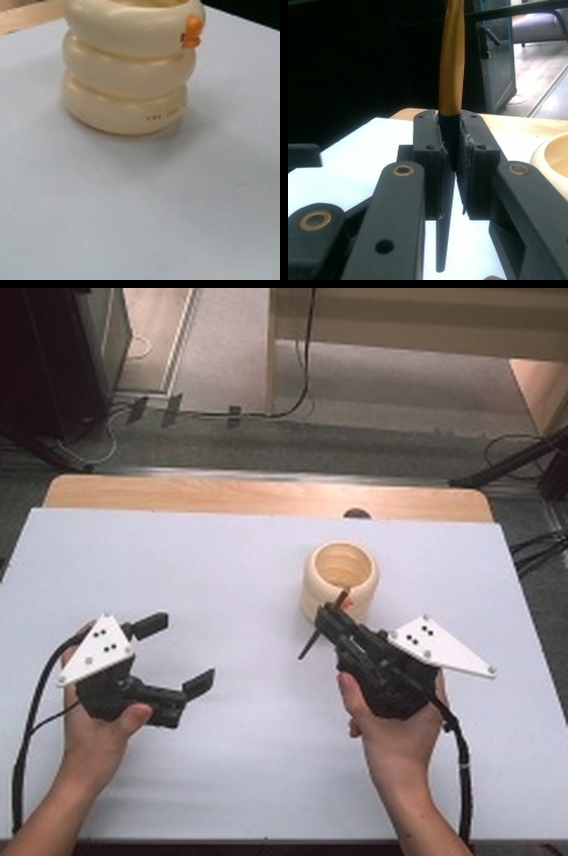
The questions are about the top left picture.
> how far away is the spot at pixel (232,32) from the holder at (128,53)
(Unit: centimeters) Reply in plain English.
Straight-line distance, the holder at (128,53) to the spot at pixel (232,32): 28.7 cm.
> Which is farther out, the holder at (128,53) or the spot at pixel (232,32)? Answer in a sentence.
For the holder at (128,53) versus the spot at pixel (232,32), the deeper object is the spot at pixel (232,32).
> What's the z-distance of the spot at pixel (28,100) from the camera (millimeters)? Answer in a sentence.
The z-distance from the camera to the spot at pixel (28,100) is 350 mm.
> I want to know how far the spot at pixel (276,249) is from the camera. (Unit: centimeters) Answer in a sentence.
Seen from the camera, the spot at pixel (276,249) lies at a depth of 26.0 cm.
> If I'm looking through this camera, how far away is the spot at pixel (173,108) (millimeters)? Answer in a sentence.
The spot at pixel (173,108) appears at a camera distance of 324 mm.
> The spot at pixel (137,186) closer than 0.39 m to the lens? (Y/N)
Y
